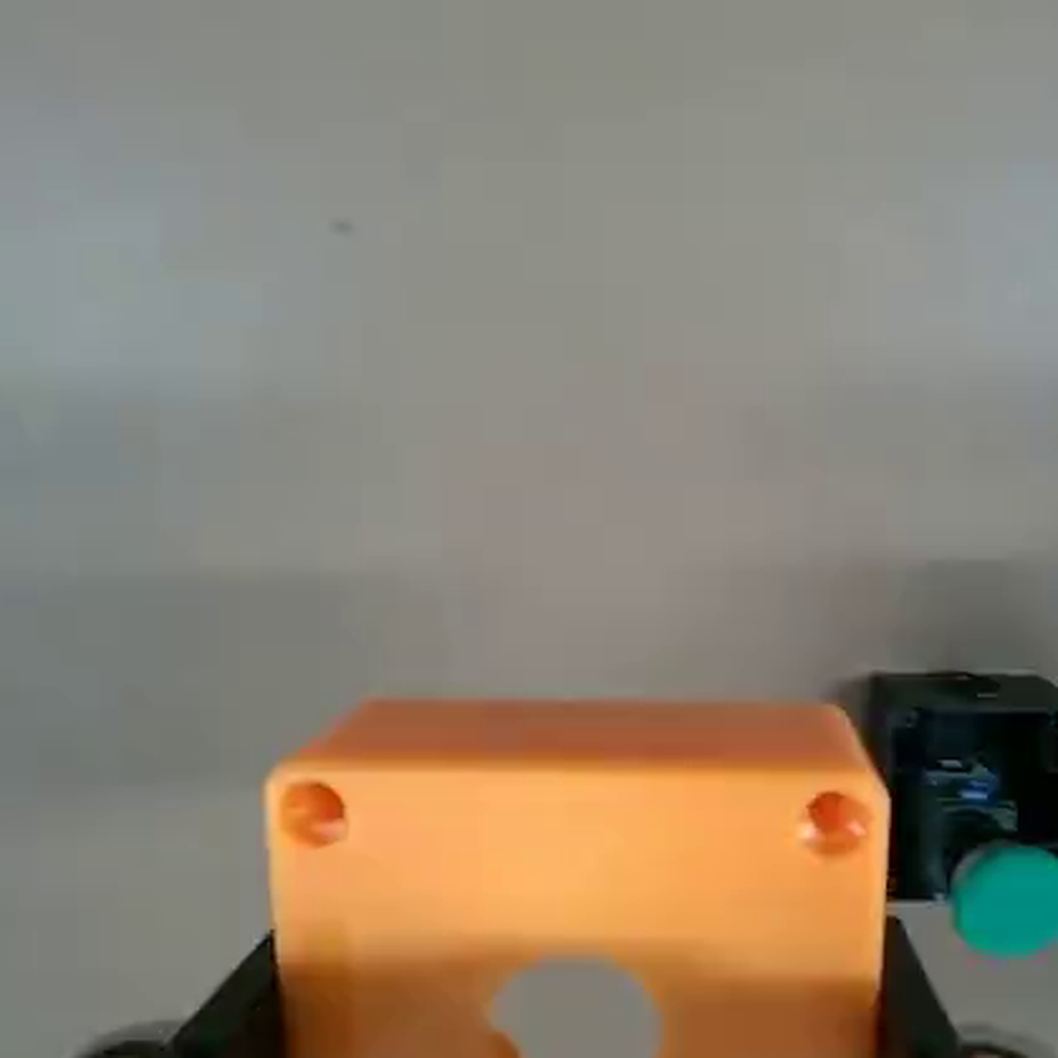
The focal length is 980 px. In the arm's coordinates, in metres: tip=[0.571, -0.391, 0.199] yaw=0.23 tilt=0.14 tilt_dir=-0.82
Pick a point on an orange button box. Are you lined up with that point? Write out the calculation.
Orange button box: pixel (579, 872)
Going straight down, the gripper lands at: (596, 937)
Offset right in the image ≈ -0.003 m
Offset up in the image ≈ 0.028 m
Image right, in the arm's axes = (cos(yaw), sin(yaw)) = (cos(0.23), sin(0.23)) = (0.974, 0.228)
Image up, in the arm's axes = (-sin(yaw), cos(yaw)) = (-0.228, 0.974)
Move = offset right × image right + offset up × image up = -0.003 × (0.974, 0.228) + 0.028 × (-0.228, 0.974) = (-0.009, 0.027) m
Goal = tip + move = (0.571, -0.391) + (-0.009, 0.027) = (0.562, -0.364) m
Distance to move = √((-0.009)² + 0.027²) = 0.028 m
Lined up (within 0.02 m)? 0.028 ≥ 0.02, so no
